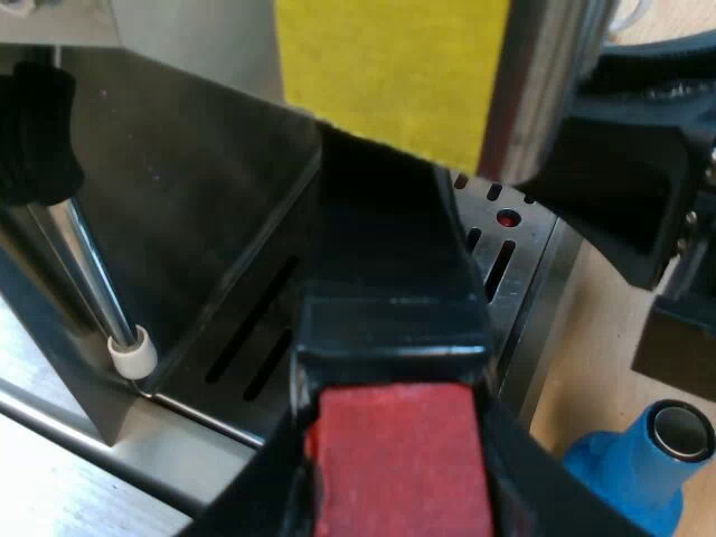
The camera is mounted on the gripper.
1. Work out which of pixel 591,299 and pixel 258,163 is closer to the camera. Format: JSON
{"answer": "pixel 258,163"}
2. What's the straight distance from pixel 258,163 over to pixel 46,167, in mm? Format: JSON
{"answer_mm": 125}
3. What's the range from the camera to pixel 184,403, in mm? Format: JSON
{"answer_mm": 242}
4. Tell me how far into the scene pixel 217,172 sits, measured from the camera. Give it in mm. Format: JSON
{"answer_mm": 239}
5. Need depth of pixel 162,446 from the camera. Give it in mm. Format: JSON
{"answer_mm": 237}
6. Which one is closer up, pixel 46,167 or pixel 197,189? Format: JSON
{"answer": "pixel 46,167"}
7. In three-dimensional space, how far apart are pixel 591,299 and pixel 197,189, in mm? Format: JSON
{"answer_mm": 214}
